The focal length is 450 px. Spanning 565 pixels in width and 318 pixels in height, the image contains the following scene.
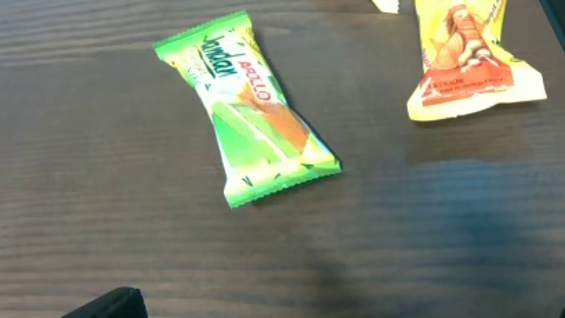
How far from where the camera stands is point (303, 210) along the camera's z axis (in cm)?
22.3

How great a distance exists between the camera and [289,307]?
7.84 inches

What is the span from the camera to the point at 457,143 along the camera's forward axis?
22.2 centimetres

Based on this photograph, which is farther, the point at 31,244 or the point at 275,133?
the point at 31,244

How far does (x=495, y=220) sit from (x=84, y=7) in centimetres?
33.0

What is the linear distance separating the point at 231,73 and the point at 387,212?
0.361 ft

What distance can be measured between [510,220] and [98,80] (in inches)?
10.42

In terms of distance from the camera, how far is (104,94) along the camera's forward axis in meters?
0.30

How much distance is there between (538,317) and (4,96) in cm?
34.1

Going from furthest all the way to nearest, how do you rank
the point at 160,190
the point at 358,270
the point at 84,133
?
the point at 84,133, the point at 160,190, the point at 358,270

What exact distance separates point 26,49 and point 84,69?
2.37 inches

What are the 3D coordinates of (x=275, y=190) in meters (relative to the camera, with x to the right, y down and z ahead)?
(-0.003, 0.015, 0.218)

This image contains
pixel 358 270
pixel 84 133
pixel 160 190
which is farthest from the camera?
pixel 84 133

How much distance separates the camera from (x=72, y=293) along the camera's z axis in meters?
0.23

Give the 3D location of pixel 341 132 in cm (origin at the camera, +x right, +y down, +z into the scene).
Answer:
(3.3, -1.5, 24.3)

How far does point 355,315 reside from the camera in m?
0.19

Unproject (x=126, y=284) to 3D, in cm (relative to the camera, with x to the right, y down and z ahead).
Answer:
(-7.3, 5.9, 22.5)

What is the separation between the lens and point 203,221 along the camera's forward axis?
9.20 inches

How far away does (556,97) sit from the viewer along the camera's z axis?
22.2cm

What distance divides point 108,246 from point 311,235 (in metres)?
0.10

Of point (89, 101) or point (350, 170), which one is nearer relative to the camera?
point (350, 170)

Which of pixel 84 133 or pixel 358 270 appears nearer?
pixel 358 270

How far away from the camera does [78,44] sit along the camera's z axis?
33.8 centimetres
